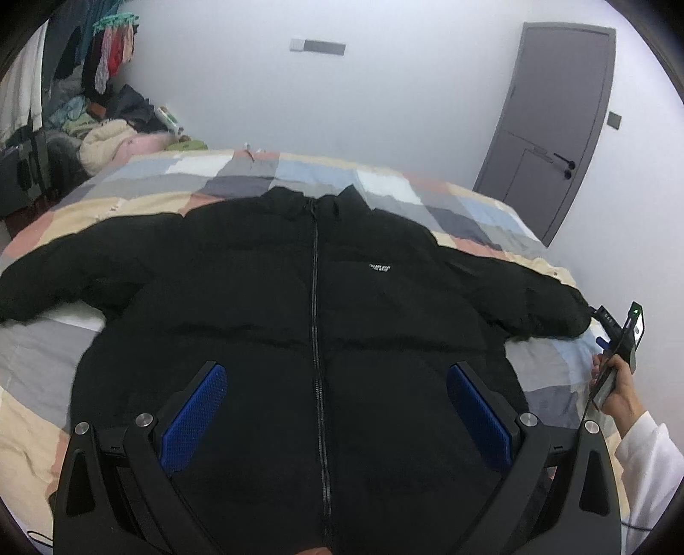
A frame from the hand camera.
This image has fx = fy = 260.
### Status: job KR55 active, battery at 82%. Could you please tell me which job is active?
KR55

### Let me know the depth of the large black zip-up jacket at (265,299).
I'd estimate 298 mm.

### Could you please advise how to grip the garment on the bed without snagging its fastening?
Grip the fabric, away from the zip.

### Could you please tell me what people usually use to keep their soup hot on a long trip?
A vacuum flask

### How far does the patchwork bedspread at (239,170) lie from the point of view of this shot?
Roughly 682 mm from the viewpoint.

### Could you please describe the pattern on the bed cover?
It has a patchwork of coloured blocks, including blue, grey, cream and peach.

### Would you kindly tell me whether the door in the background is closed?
Yes, it is closed.

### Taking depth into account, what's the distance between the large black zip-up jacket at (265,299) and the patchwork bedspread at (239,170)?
roughly 556 mm

